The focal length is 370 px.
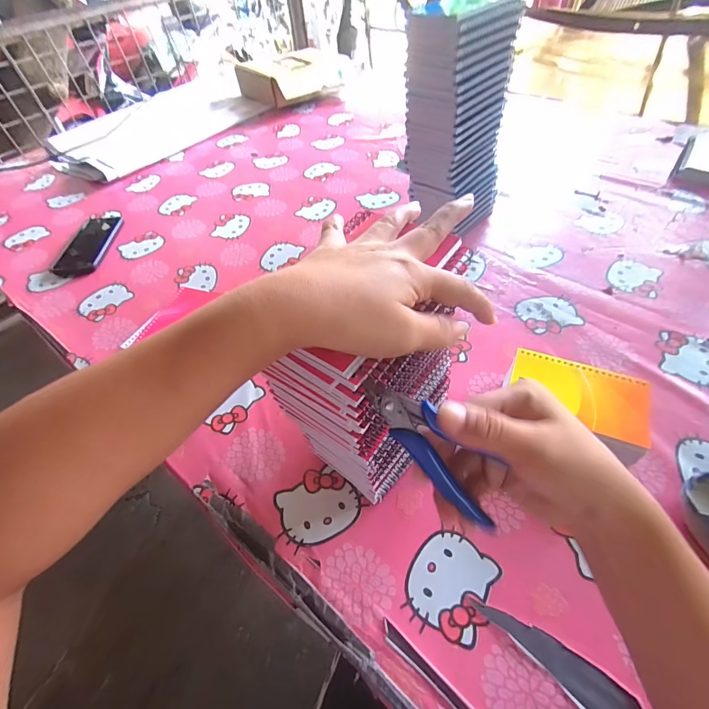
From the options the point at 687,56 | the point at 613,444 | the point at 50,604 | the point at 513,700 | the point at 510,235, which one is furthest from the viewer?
the point at 687,56

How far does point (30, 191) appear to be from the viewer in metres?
0.91

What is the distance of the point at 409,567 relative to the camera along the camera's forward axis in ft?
1.09

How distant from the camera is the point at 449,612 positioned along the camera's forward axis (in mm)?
308

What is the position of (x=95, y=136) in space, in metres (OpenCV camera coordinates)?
(-0.673, -0.565, 1.013)

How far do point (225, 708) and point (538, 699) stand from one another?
1.01 m

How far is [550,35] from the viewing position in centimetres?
143.3

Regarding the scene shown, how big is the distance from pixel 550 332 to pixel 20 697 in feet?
5.01

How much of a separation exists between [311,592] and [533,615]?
0.626 ft

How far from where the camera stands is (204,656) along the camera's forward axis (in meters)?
1.00

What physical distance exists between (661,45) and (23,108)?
6.344ft

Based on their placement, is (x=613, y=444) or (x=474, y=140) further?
(x=474, y=140)

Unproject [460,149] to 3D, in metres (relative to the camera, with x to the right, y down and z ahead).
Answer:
(0.151, -0.288, 0.534)

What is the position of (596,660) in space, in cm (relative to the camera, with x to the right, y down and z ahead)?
(19.1, 24.2, 27.8)

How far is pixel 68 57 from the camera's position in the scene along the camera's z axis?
1103mm

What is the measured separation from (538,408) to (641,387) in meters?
0.25

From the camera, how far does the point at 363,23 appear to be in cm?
175.8

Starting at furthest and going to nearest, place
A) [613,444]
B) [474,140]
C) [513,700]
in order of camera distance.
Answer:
[474,140], [613,444], [513,700]

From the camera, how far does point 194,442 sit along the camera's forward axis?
0.44m

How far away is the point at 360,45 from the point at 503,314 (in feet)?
6.09

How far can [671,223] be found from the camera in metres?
0.63
